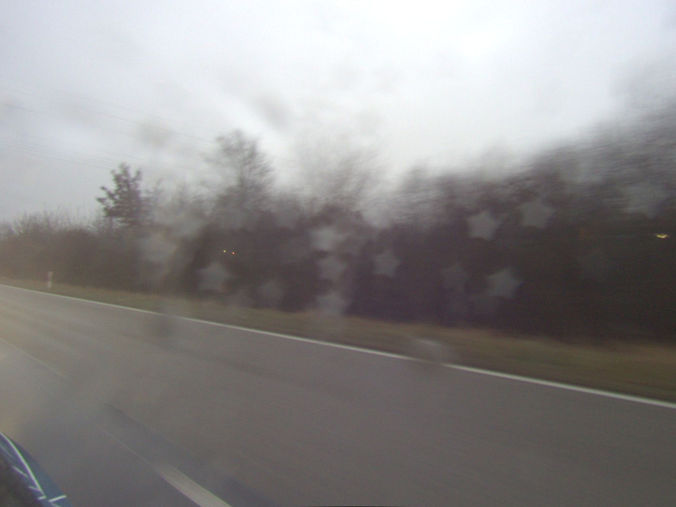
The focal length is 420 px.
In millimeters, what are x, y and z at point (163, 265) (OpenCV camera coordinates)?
(-10084, 667, 24988)

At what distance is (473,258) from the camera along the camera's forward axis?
10521 millimetres

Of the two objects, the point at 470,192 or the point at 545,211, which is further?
the point at 470,192

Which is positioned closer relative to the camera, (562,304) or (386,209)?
(562,304)

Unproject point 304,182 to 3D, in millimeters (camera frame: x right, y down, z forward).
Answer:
(-1289, -2695, 16602)

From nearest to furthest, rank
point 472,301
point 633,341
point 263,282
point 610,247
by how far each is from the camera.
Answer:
point 633,341 → point 610,247 → point 472,301 → point 263,282

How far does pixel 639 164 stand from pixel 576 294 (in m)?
2.91

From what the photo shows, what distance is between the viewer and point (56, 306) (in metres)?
15.3

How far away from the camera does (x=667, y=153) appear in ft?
25.7

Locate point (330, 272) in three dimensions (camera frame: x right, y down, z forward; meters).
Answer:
(-0.24, 0.64, 14.66)

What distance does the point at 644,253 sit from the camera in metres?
8.13

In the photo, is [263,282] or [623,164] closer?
[623,164]

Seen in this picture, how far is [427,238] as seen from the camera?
11911 mm

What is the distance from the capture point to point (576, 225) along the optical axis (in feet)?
28.3

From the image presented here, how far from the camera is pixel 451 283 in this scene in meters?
10.7

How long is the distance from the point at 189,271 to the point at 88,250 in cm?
1760

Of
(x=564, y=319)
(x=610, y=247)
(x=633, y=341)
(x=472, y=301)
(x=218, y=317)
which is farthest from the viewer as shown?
(x=218, y=317)

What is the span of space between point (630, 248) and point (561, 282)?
6.01 feet

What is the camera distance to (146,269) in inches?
968

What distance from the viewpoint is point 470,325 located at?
33.0 ft

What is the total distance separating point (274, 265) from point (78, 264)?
22.3 m

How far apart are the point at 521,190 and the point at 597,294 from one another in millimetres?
2957

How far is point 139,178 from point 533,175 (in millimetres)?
24084
